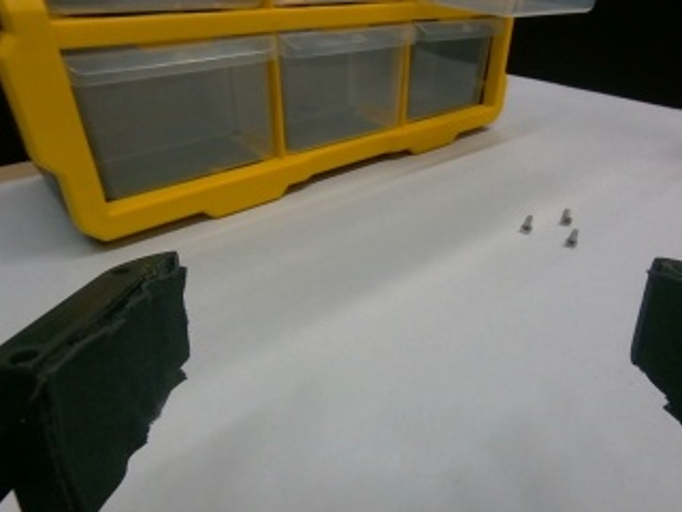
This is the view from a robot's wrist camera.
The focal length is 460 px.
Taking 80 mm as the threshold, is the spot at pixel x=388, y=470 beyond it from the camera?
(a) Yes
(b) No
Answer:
(a)
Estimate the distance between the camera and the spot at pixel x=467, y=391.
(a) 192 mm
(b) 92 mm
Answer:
(a)
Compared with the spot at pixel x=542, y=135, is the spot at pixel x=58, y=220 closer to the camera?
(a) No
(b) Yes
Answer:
(b)
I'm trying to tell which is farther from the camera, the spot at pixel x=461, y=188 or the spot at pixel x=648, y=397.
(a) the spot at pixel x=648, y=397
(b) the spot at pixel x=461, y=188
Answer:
(b)
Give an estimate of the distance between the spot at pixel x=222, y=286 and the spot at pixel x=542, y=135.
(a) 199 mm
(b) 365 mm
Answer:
(b)
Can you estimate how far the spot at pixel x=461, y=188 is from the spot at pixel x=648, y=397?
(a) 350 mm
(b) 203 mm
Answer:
(b)
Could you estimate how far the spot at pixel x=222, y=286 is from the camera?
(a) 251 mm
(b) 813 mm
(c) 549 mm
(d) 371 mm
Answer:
(a)
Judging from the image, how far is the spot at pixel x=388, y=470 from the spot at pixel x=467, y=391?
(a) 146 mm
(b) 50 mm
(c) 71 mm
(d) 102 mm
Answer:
(b)
